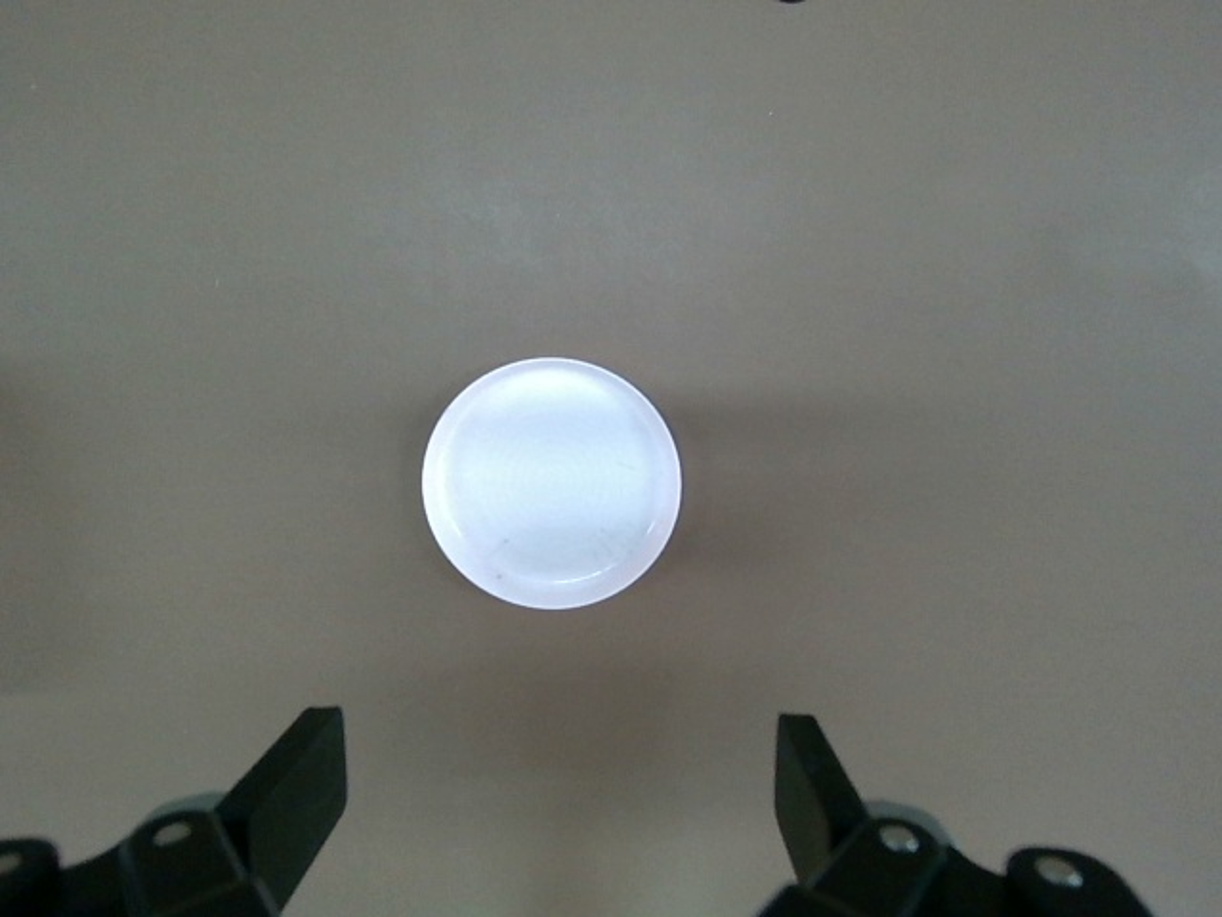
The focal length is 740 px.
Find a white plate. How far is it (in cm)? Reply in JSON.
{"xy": [548, 478], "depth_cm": 54.3}
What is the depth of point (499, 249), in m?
0.514
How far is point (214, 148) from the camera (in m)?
0.495
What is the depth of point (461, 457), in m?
0.537
